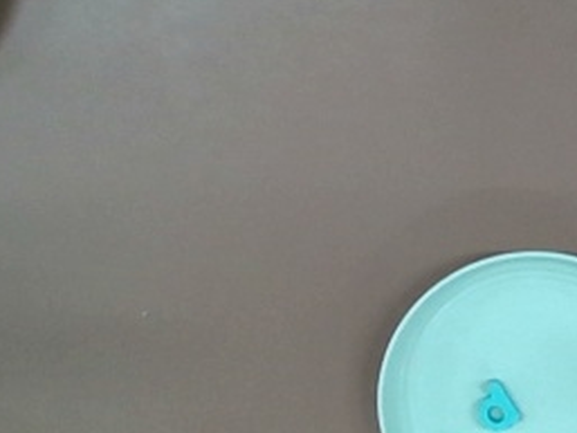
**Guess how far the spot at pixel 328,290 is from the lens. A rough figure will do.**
0.58 meters

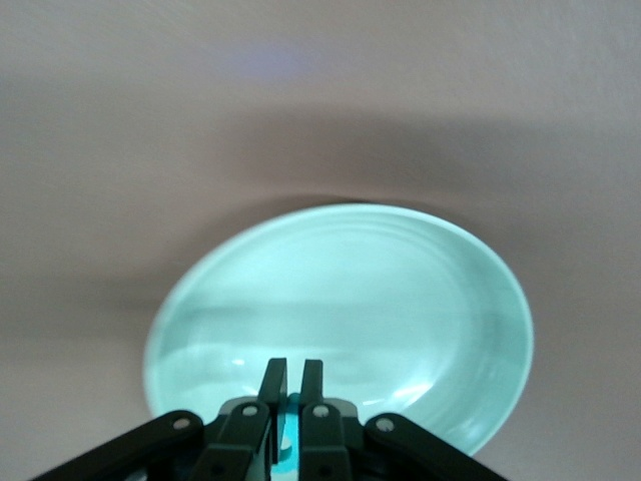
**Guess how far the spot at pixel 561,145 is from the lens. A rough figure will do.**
0.19 meters

